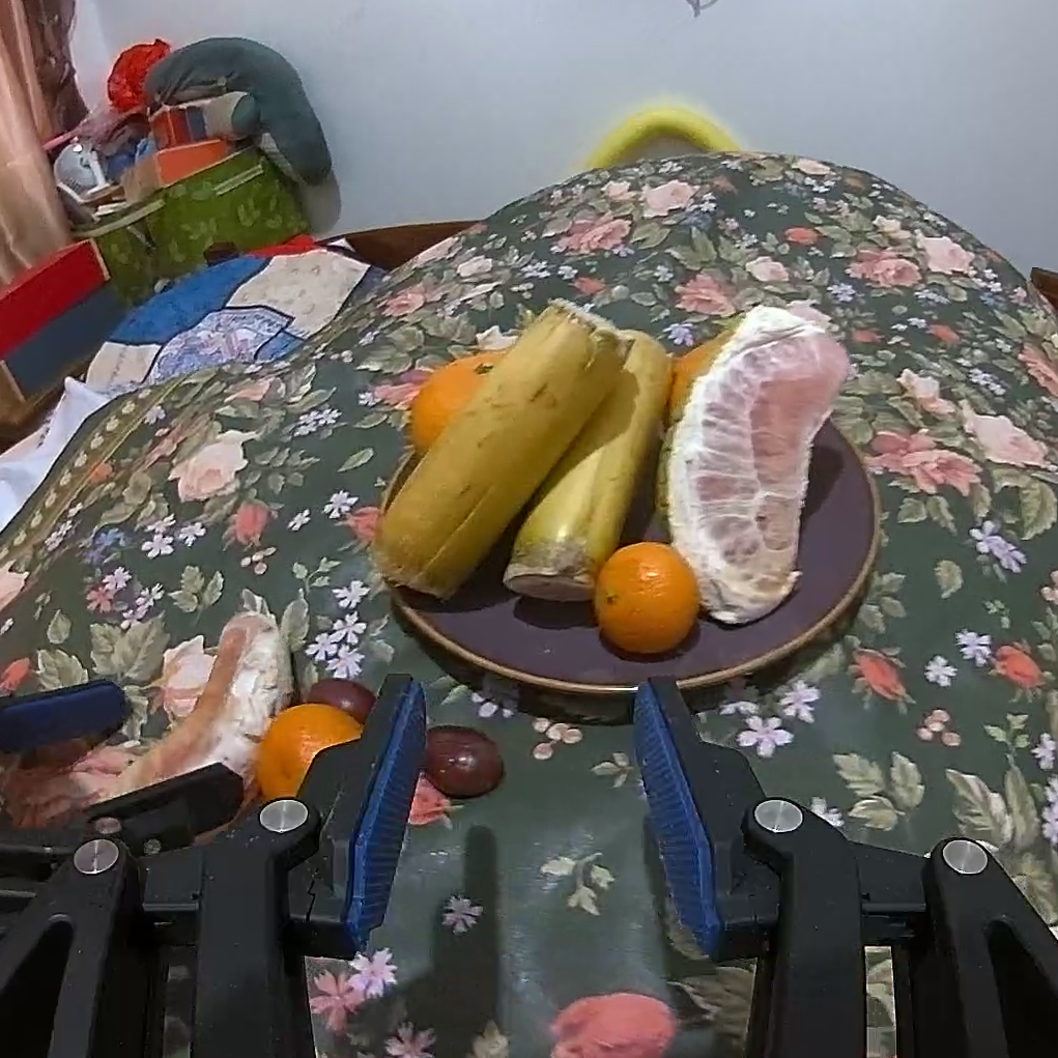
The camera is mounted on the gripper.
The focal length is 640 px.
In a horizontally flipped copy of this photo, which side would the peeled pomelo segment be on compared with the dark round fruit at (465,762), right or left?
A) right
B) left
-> B) left
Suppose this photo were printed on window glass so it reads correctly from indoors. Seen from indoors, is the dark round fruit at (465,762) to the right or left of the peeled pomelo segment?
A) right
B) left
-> B) left
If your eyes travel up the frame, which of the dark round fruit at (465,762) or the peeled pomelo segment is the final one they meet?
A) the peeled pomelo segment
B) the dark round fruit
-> A) the peeled pomelo segment
